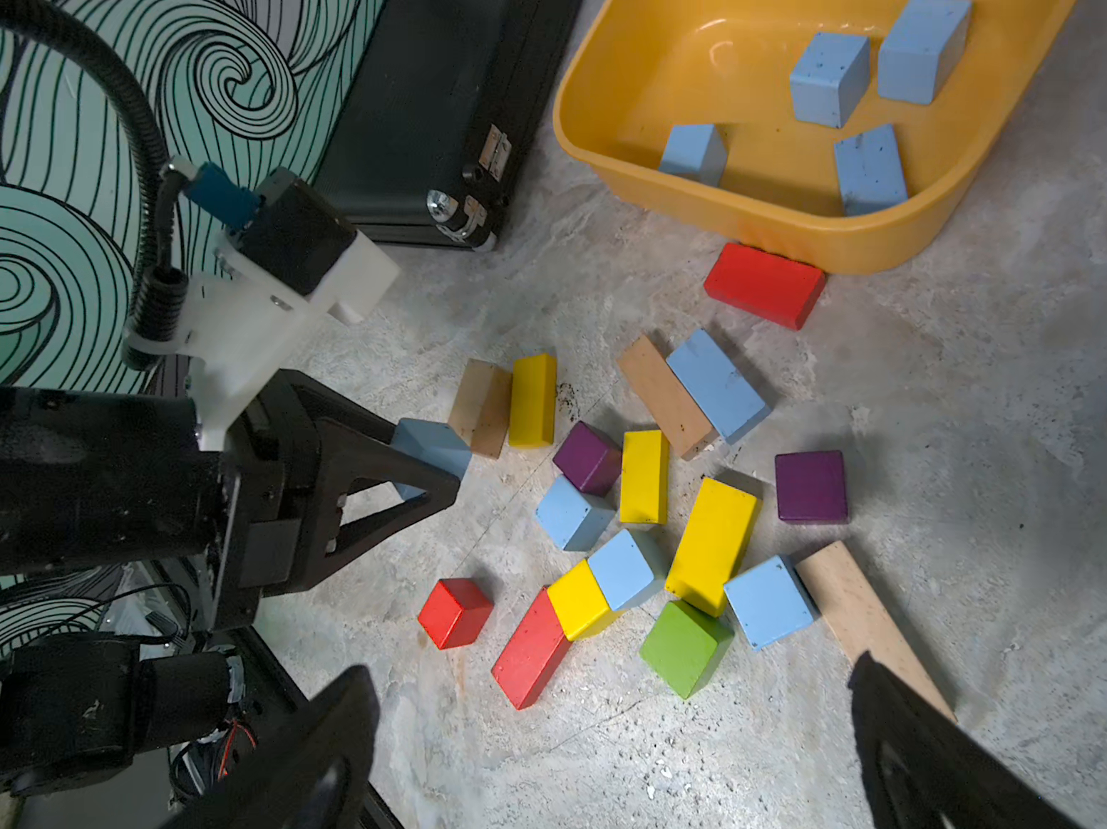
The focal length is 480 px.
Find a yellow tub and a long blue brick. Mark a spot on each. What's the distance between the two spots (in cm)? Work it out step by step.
Yellow tub: at (678, 59), depth ≈ 35.2 cm
Long blue brick: at (726, 397), depth ≈ 26.4 cm
Offset across the image ≈ 23.5 cm
Depth offset = 35.2 - 26.4 = 8.8 cm
Total distance = √(offset across the image² + depth offset²) = √(23.5² + 8.8²) = 25.1 cm
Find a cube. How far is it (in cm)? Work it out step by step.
Location: (830, 80)
Opposite edges: (790, 77), (869, 83)
Size in the image = √((869 - 790)² + (83 - 77)²) = 79 px
Real size ≈ 4.4 cm
Distance = focal length × real size / size in the image = 480 × 4.4 / 79 = 26.7 cm
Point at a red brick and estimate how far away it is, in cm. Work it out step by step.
Location: (758, 282)
Opposite edges: (715, 264), (815, 303)
Size in the image = √((815 - 715)² + (303 - 264)²) = 107 px
Real size ≈ 6.1 cm
Distance = focal length × real size / size in the image = 480 × 6.1 / 107 = 27.4 cm
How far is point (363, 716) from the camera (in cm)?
9.4
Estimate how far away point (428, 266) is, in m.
0.45
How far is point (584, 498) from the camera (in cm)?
27.4
